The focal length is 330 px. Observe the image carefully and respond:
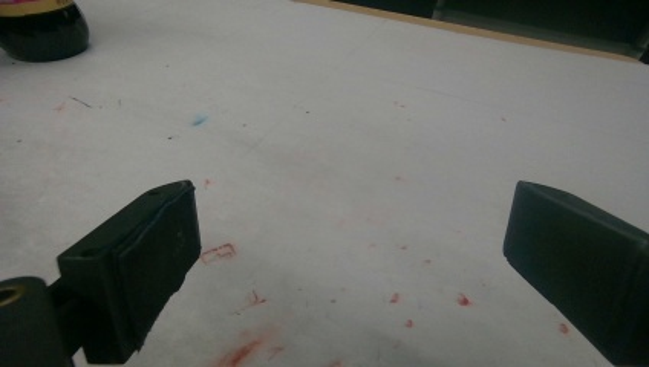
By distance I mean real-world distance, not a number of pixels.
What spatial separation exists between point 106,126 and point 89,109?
0.088 ft

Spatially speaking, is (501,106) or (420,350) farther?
(501,106)

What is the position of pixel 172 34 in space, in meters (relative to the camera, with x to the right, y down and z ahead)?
(-0.145, -0.143, 0.317)

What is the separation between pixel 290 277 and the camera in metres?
0.14

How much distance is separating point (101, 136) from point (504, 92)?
0.966 ft

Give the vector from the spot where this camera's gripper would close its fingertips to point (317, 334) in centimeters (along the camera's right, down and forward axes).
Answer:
(-1.1, 4.9, 0.9)

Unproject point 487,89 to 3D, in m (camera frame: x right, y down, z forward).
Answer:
(0.135, -0.077, 0.273)

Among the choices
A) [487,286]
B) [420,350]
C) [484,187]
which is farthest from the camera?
[484,187]

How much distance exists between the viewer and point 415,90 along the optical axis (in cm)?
26.2

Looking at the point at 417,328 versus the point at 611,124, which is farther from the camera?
the point at 611,124

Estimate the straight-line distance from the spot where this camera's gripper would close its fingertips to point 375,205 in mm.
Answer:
60

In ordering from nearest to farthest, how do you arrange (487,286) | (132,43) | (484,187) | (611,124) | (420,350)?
(420,350) → (487,286) → (484,187) → (611,124) → (132,43)

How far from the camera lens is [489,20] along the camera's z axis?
1426 mm

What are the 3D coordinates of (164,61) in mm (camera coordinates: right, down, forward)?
(-131, -100, 273)

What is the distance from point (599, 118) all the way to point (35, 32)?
0.43 meters

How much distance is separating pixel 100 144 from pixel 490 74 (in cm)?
30.8

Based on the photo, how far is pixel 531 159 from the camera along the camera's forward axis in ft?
0.68

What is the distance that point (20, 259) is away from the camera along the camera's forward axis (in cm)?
13.7

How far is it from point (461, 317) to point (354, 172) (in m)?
0.09

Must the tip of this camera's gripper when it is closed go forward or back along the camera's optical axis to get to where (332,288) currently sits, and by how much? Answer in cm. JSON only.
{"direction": "forward", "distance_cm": 2.3}

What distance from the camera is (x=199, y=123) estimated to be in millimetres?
213

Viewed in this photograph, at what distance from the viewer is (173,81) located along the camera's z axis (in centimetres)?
25.0

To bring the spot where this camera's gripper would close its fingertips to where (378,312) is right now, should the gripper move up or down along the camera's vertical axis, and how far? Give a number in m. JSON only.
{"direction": "down", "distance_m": 0.044}

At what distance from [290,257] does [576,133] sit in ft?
0.73

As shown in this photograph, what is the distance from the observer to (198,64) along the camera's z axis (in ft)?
0.90

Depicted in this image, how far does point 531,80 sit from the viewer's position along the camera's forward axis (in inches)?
11.59

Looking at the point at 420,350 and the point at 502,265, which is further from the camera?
the point at 502,265
